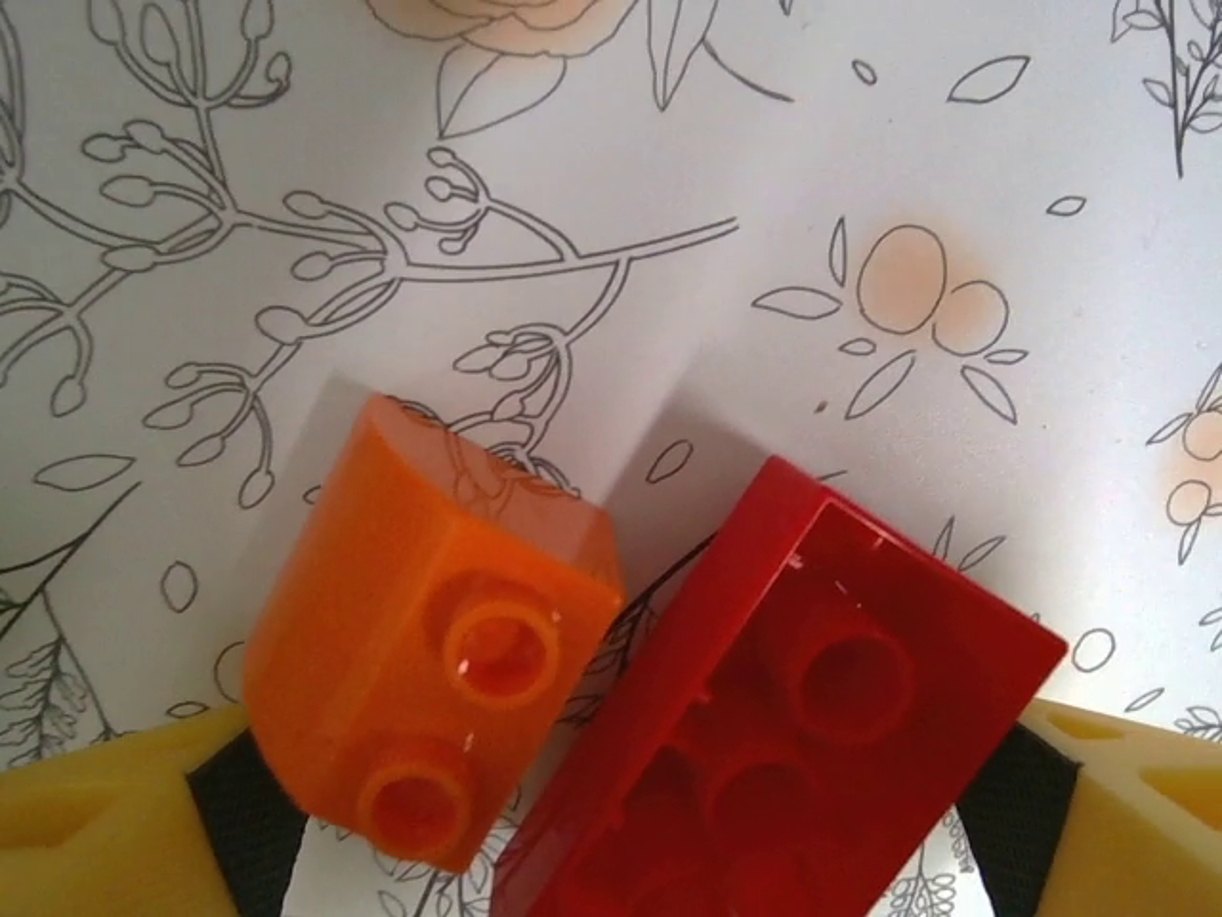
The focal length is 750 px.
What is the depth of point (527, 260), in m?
0.086
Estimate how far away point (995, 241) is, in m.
0.089
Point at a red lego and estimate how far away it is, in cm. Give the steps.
Location: (825, 682)
Edges: (624, 674), (903, 863)
Apparent size = √((903 − 624)² + (863 − 674)²) = 337 px
True size ≈ 3.6 cm
Depth = focal length × true size ÷ apparent size = 750 × 3.6 ÷ 337 = 8.0 cm
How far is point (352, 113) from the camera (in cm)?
8.2
